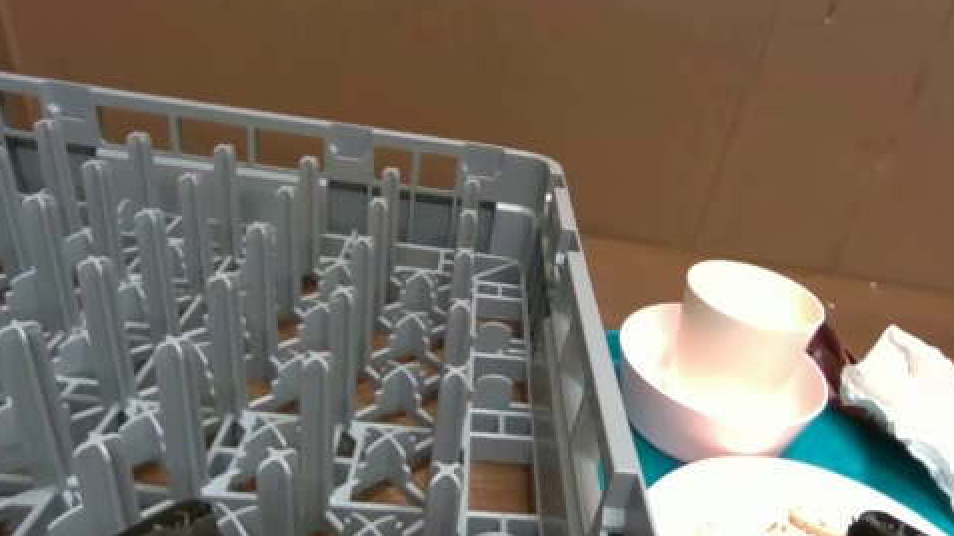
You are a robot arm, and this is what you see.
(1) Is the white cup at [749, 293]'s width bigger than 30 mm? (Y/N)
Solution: Y
